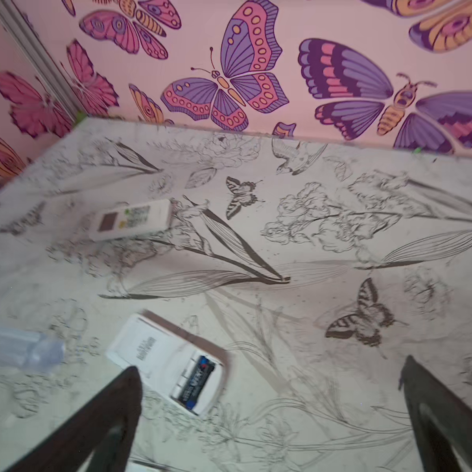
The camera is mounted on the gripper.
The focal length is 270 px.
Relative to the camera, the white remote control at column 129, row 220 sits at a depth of 43.3 cm.
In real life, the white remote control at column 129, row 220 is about 13.7 cm long.
